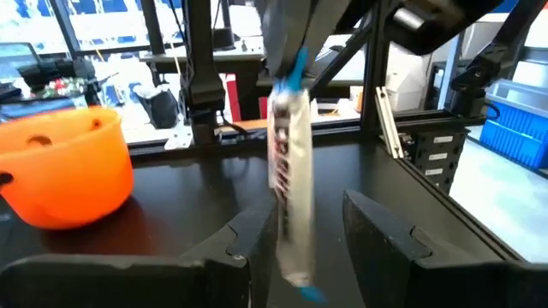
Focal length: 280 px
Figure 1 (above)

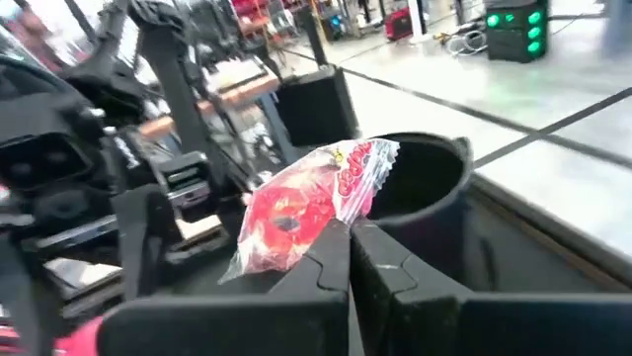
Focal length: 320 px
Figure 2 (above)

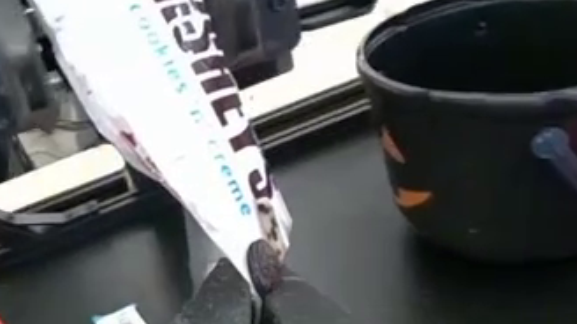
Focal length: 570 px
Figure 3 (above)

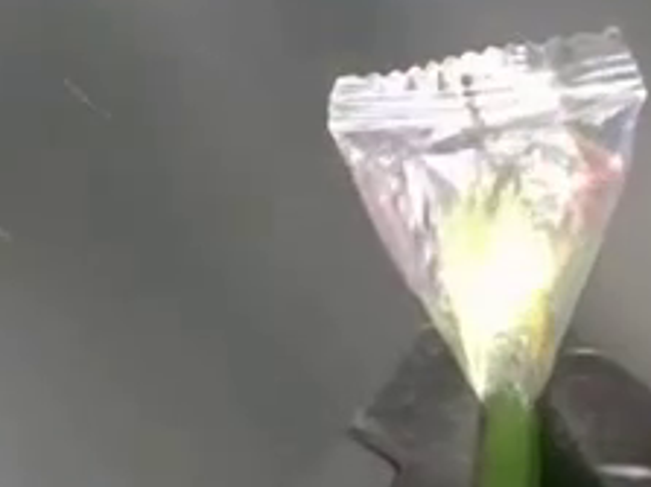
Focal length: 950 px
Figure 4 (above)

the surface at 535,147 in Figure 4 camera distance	0.109 m
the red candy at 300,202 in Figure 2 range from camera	0.121 m
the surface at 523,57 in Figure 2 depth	2.807 m
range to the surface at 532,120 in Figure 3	0.301 m
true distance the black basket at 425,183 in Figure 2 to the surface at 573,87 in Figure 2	2.564 m
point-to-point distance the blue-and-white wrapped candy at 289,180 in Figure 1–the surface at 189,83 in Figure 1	0.450 m
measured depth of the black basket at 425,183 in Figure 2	0.416 m
